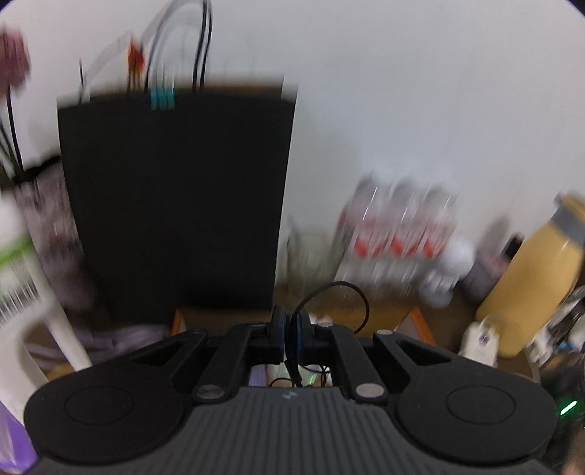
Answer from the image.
Give me the range from the camera to point (387, 55).
1) 269 mm
2) 958 mm
3) 143 mm
4) 508 mm
1
Compute the depth of point (316, 11) in camera coordinates.
1) 335 mm
2) 231 mm
3) 159 mm
2
What is the depth value of point (202, 31)?
1) 90 mm
2) 233 mm
3) 145 mm
4) 55 mm
2
Estimate how far from the lens point (471, 354) is.
1) 342 mm
2) 168 mm
1
Range to point (253, 60)?
1) 96 mm
2) 135 mm
3) 190 mm
4) 267 mm
4
Between point (253, 60) and point (202, 31), what's the distance?
1) 120 mm
2) 74 mm
3) 194 mm
2
I need to know: is point (367, 200) over 210 mm from the camera?
1) No
2) Yes
2
